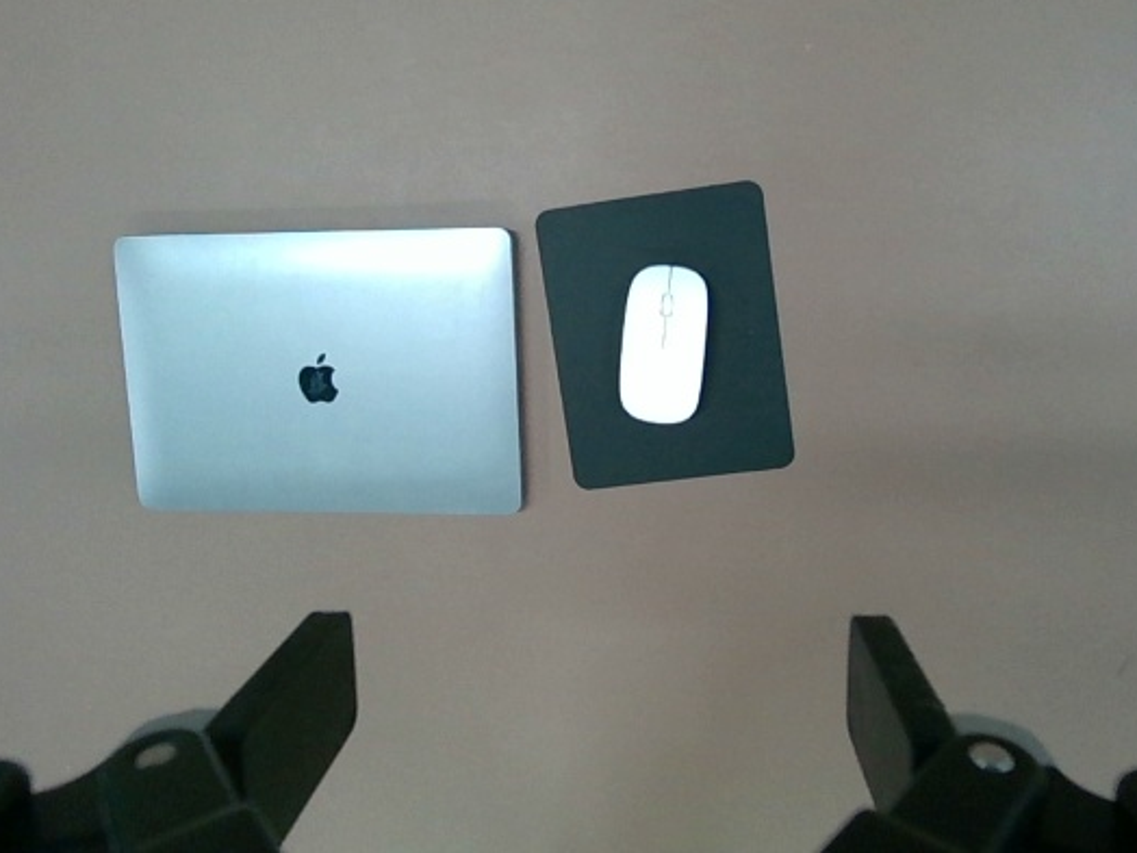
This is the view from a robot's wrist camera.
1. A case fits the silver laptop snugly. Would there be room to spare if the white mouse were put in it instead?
Yes
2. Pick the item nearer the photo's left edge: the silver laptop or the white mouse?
The silver laptop
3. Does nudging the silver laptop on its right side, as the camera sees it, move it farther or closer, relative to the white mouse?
Farther
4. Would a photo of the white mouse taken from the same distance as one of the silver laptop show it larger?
No
